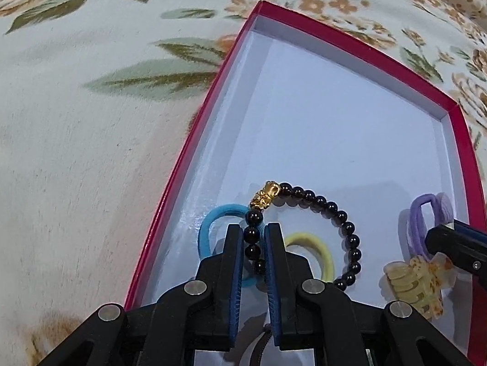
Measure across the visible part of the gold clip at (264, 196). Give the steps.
Real size ≈ 1.6 cm
Opposite edges: (255, 208), (275, 182)
Apparent size = √((275 − 255)² + (208 − 182)²) = 33 px
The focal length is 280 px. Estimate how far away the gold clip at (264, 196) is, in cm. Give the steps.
Distance = focal length × real size ÷ apparent size = 280 × 1.6 ÷ 33 = 13.6 cm
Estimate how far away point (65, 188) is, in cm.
12.8
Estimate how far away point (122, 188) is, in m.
0.133
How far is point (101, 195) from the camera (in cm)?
12.9
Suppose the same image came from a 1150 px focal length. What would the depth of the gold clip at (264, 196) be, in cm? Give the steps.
Distance = focal length × real size ÷ apparent size = 1150 × 1.6 ÷ 33 = 55.8 cm
